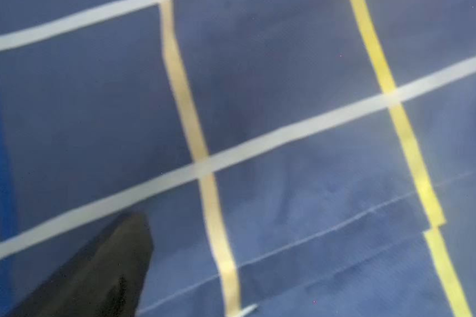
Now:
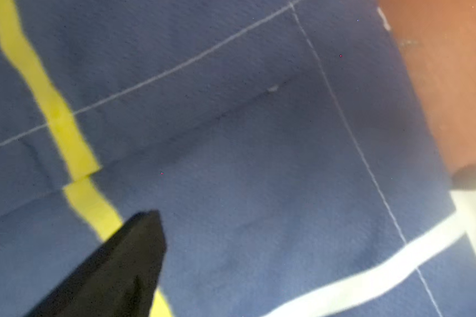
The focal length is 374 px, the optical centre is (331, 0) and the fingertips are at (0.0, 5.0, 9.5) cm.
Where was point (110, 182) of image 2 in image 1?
[449, 233]
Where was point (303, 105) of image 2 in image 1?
out of view
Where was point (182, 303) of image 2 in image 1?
out of view
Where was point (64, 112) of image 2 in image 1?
[426, 185]
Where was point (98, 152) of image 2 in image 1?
[445, 212]
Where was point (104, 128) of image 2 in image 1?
[449, 197]
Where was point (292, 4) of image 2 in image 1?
out of view
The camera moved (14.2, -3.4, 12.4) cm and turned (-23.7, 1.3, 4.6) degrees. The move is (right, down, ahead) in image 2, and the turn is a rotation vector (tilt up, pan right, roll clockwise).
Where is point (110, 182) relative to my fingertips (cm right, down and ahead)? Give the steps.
Same point in image 1: (449, 233)
Lens distortion: small
Without the rotation = (449, 233) rotated by (23.7, -1.3, -4.6) degrees = (434, 45)
Shift in x = 434 - 110 = 324 px
Pixels from centre = 434 - 331 = 103 px
Depth = (focal length · move right - pixels from centre · move ahead) / shift = (374 · 14.2 - 103 · 12.4) / 324 = (5310.8 - 1277.2) / 324 = 4033.6 / 324 = 12.4 cm
Right of the camera ≈ -7.3 cm
Down from the camera ≈ 5.7 cm
Offset = (right, down, depth) - fingertips = (-7.3, 5.7, 12.4) - (0.0, 5.0, 9.5) = (-7.3, 0.7, 2.9) cm
Would closing now pinch that exact spot? no
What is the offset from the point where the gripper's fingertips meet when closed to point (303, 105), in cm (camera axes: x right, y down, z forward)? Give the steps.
Same point in image 1: out of view, so can't triangulate
Estimated depth ≈ 12.5 cm
Right of the camera ≈ -0.9 cm
Down from the camera ≈ 3.3 cm
Offset = (right, down, depth) - fingertips = (-0.9, 3.3, 12.5) - (0.0, 5.0, 9.5) = (-0.9, -1.7, 3.0) cm
Would closing now pinch that exact spot? no
